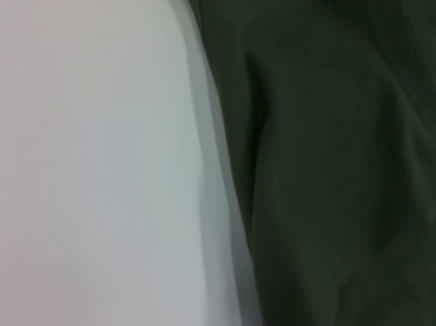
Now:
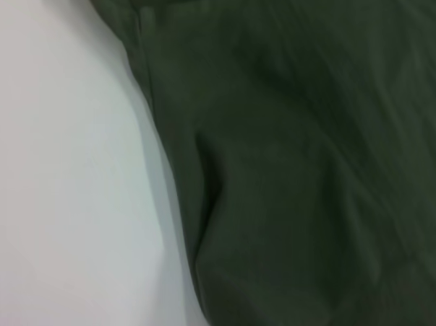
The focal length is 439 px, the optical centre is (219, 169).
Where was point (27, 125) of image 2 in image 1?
[69, 35]
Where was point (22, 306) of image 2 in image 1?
[64, 221]
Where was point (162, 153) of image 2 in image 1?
[209, 75]
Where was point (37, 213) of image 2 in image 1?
[79, 127]
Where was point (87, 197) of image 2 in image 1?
[130, 115]
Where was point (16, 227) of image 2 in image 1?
[58, 140]
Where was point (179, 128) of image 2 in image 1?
[228, 48]
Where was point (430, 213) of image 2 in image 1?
out of view
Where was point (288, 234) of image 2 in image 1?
[339, 169]
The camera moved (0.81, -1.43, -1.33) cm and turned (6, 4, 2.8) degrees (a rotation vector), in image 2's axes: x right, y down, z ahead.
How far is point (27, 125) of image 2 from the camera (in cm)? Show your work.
In image 1: (69, 35)
Lens distortion: small
Without the rotation = (69, 35) rotated by (-6, -4, -2.8) degrees = (33, 89)
Parallax in y = 89 − 125 = -36 px
Pixels from centre = 89 − 169 = -80 px
Depth = (focal length × move down − pixels from centre × move ahead) / parallax = (439 × (-1.43) − (-80) × (-1.33)) / (-36) = (-627.77 − 106.4) / (-36) = -734.17 / (-36) = 20.4 cm
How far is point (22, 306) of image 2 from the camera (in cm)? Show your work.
In image 1: (64, 221)
Lens distortion: small
Without the rotation = (64, 221) rotated by (-6, -4, -2.8) degrees = (29, 279)
Parallax in y = 279 − 306 = -27 px
Pixels from centre = 279 − 169 = 110 px
Depth = (focal length × move down − pixels from centre × move ahead) / parallax = (439 × (-1.43) − 110 × (-1.33)) / (-27) = (-627.77 − (-146.3)) / (-27) = -481.47 / (-27) = 17.8 cm
